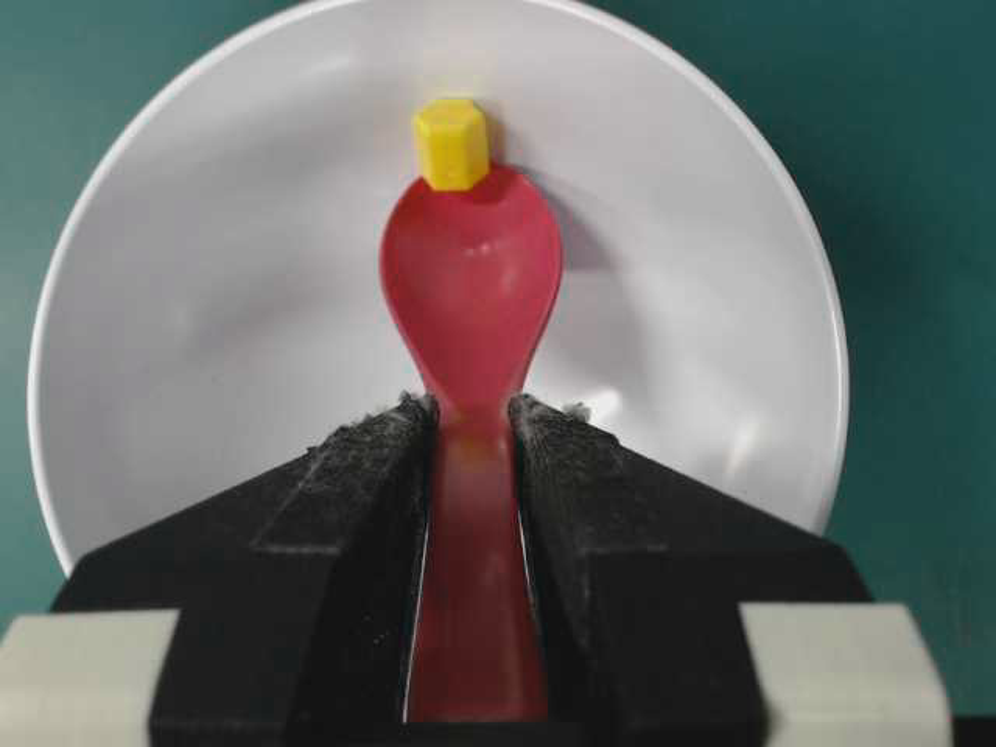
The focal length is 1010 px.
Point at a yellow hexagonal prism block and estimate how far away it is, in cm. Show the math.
Location: (452, 131)
Endpoints: (446, 100), (458, 190)
Span in the image = sqrt((458 - 446)**2 + (190 - 100)**2) = 91 px
Actual span ~ 1.8 cm
Depth = focal length * actual span / span in the image = 1010 * 1.8 / 91 = 20.0 cm
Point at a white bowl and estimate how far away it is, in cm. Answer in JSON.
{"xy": [212, 330], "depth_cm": 22.6}
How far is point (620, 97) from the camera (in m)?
0.194
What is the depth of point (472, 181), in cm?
20.0
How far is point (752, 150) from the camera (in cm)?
18.2
